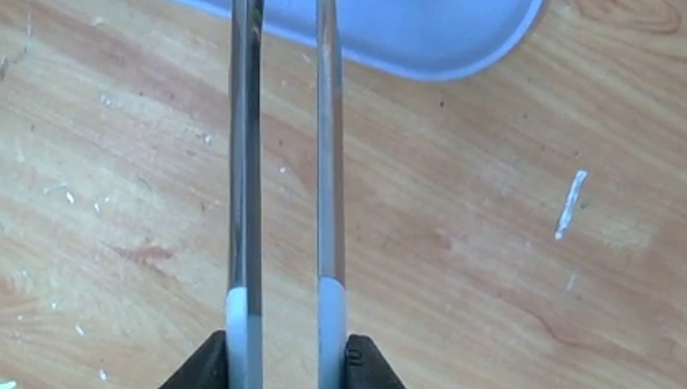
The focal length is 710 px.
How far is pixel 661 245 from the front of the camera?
0.258 meters

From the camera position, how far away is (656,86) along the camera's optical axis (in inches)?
9.73

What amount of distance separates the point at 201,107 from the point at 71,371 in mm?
123

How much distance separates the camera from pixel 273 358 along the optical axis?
0.276m

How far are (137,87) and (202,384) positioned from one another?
6.79 inches

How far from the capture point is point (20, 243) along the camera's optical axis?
0.891 feet

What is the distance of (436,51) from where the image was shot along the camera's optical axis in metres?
0.245

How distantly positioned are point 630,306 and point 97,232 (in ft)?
0.668

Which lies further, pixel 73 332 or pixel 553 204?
pixel 73 332

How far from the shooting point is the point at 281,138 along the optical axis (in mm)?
258

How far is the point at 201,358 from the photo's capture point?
0.407 feet

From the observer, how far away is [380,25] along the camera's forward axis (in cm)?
24.5

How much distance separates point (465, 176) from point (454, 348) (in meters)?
0.067

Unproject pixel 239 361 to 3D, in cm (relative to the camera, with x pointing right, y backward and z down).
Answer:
(-1.9, -12.6, 3.1)

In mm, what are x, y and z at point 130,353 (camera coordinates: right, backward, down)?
(-86, -279, 65)

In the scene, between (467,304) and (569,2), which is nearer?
(569,2)

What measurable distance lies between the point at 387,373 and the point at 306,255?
0.150m

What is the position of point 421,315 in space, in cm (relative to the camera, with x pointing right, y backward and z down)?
(3.0, -26.9, 4.7)

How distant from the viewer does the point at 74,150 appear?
263 mm

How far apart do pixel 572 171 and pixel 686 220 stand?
0.045 meters
